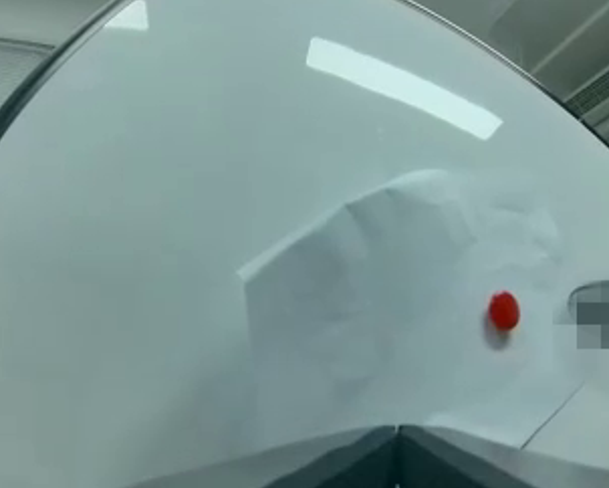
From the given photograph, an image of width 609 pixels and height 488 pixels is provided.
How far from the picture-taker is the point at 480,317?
6.99 inches

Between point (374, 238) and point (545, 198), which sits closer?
point (374, 238)

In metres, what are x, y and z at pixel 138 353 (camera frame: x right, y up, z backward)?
(-0.080, -0.049, -0.138)

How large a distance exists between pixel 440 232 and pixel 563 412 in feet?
0.580

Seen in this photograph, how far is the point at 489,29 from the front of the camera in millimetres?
1373

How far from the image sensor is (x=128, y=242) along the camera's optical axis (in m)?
0.159

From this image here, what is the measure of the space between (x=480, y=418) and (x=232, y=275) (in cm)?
17.0

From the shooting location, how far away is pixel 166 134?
191 millimetres

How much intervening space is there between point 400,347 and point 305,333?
0.180 feet

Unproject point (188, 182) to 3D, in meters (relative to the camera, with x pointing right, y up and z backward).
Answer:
(-0.067, 0.035, -0.179)

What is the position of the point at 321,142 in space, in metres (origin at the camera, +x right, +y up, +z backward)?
(0.010, 0.071, -0.212)

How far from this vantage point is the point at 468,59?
33.2cm

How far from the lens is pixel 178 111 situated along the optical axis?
19.9cm

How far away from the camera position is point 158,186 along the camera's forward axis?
17.5 cm

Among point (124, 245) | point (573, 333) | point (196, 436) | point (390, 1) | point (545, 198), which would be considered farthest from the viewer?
point (390, 1)

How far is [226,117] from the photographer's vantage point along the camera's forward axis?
204 millimetres

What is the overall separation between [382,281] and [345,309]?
29 millimetres

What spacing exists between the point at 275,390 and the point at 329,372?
0.092 ft

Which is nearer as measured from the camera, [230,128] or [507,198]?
[230,128]

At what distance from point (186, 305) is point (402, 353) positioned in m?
0.116

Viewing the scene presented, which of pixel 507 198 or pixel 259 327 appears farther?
pixel 507 198

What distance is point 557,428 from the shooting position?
0.489ft

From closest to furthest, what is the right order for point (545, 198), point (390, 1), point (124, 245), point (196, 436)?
point (196, 436) → point (124, 245) → point (545, 198) → point (390, 1)
